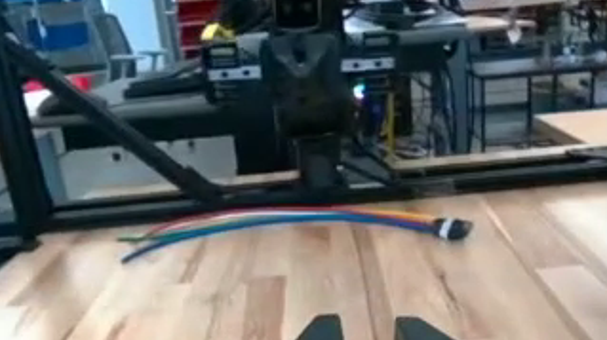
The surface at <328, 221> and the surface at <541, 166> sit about three hundred five millimetres from each other.
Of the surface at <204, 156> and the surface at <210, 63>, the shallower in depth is the surface at <210, 63>.
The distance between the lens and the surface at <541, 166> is eight hundred eight millimetres.
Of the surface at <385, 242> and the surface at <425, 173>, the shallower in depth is the surface at <385, 242>.
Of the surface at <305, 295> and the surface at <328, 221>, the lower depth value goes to the surface at <305, 295>.
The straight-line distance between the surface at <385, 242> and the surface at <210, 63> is two hundred forty-nine millimetres.
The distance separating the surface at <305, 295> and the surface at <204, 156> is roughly six hundred eighty millimetres.
